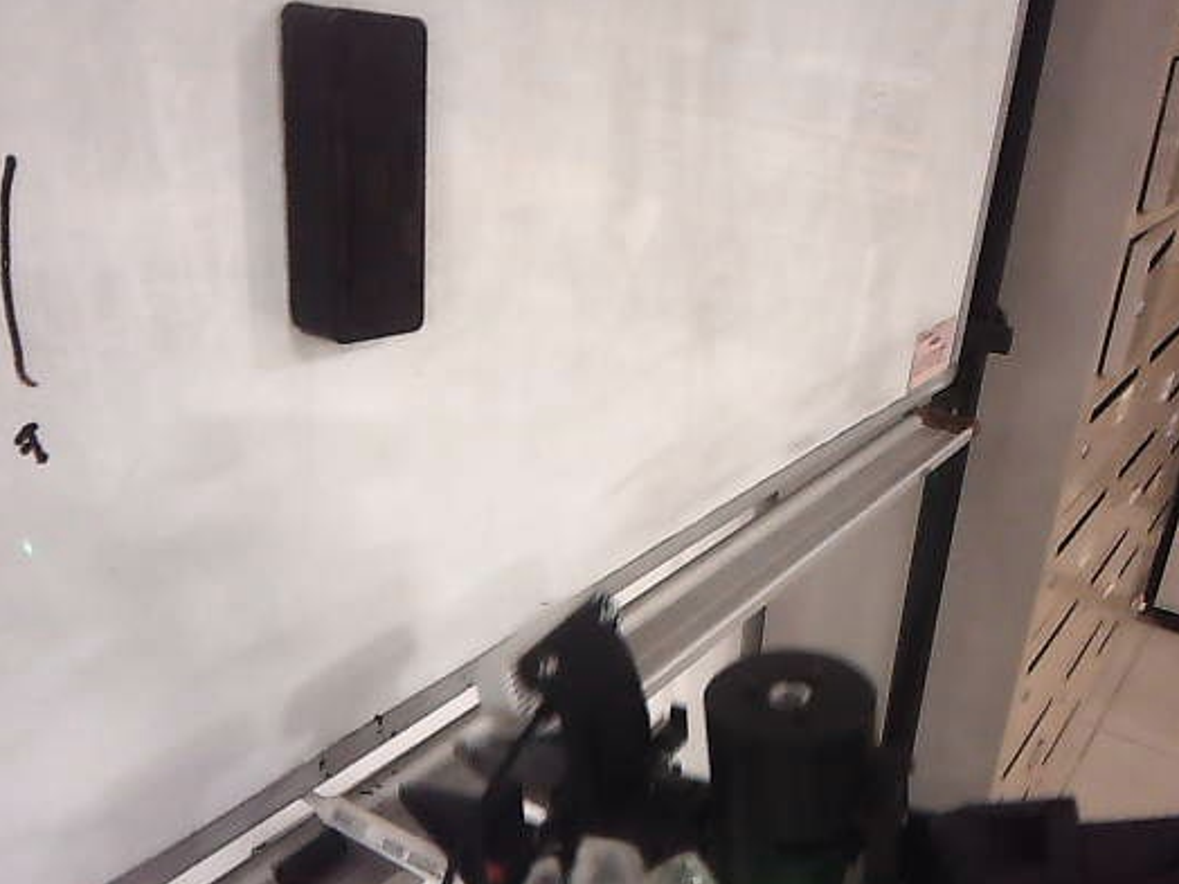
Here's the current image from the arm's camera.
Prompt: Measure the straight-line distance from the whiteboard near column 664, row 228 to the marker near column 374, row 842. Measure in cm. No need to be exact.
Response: About 38 centimetres

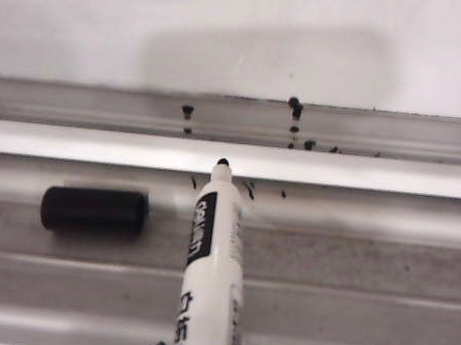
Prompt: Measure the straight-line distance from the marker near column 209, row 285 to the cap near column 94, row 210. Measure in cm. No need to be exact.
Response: About 7 centimetres

